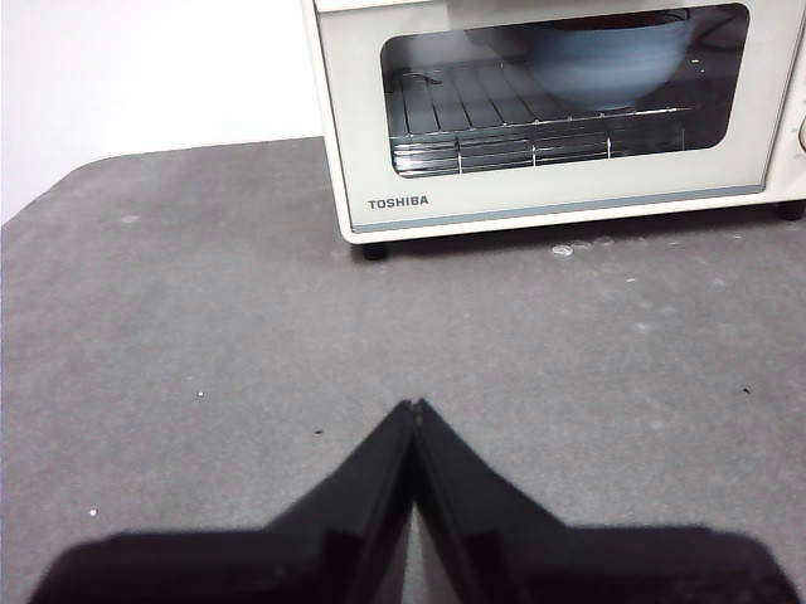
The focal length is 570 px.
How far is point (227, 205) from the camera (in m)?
0.556
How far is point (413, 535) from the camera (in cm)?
23.4
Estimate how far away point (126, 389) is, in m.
0.329
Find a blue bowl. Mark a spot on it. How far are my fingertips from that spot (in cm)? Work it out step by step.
Where the fingertips would meet: pixel (412, 418), depth ≈ 13.3 cm
Blue bowl: pixel (600, 69), depth ≈ 36.4 cm
Forward = object depth − fingertip depth = 36.4 − 13.3 = 23.1 cm
Right of the fingertips ≈ 11.9 cm
Down from the fingertips ≈ -17.5 cm
Distance = √(forward² + right² + down²) = √(23.1² + 11.9² + (-17.5)²) = 31.3 cm
